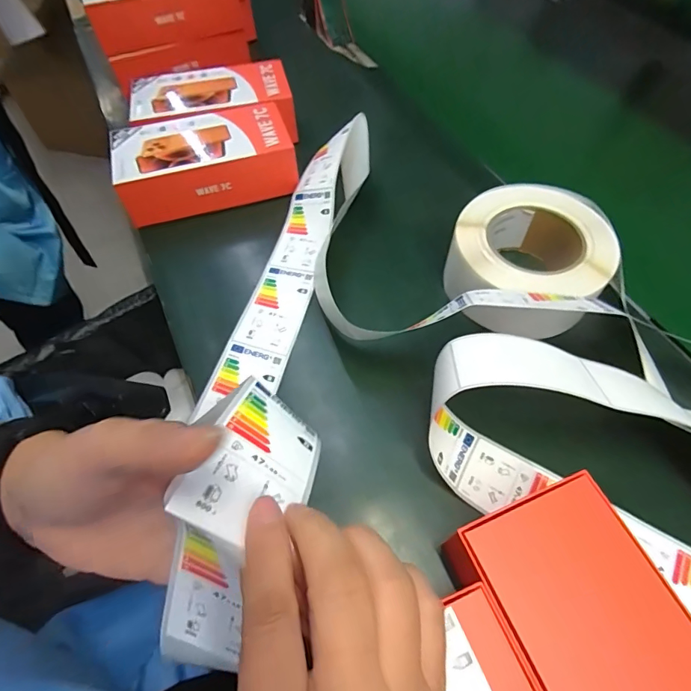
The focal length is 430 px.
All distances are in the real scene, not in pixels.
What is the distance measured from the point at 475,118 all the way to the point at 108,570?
1.986m

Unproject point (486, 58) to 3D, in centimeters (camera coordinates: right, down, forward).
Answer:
(50.1, -101.9, 154.2)

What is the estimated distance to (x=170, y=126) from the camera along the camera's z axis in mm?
464

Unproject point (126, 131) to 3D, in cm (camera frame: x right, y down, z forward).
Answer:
(-22.8, -22.2, 45.0)

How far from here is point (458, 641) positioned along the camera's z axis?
0.733ft

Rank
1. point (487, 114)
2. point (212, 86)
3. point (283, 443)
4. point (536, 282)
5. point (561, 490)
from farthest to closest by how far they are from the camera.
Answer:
point (487, 114) → point (212, 86) → point (536, 282) → point (561, 490) → point (283, 443)

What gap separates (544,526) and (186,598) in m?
0.199

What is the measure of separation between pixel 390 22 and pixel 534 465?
155.4 centimetres

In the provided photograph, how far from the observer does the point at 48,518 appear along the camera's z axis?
172mm

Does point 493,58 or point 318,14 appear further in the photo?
point 493,58

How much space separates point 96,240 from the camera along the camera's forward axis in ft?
4.309

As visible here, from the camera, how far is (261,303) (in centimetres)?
40.8

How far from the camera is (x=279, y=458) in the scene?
205mm

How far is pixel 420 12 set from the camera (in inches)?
53.73

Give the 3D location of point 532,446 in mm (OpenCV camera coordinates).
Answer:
(150, 81, 348)

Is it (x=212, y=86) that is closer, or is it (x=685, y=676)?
(x=685, y=676)

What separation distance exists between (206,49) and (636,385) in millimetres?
639

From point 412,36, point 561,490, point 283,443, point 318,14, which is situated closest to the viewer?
point 283,443

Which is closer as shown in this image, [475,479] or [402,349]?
[475,479]

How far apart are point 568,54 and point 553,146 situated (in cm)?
38.6

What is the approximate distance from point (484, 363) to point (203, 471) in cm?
21.4

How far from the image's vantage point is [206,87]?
1.649 ft

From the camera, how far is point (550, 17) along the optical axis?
4.572 ft
